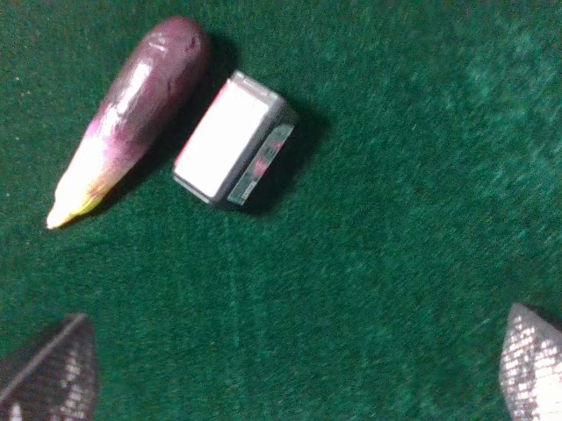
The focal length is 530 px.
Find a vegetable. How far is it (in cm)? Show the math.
Location: (159, 76)
Endpoints: (53, 228), (196, 23)
Size in pixels = √((196 - 53)² + (228 - 23)²) = 250 px
Actual size ≈ 17.4 cm
Distance from the camera = focal length · actual size / size in pixels = 530 · 17.4 / 250 = 36.9 cm
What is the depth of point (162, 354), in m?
0.368
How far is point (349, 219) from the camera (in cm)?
35.2
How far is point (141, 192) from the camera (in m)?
0.380
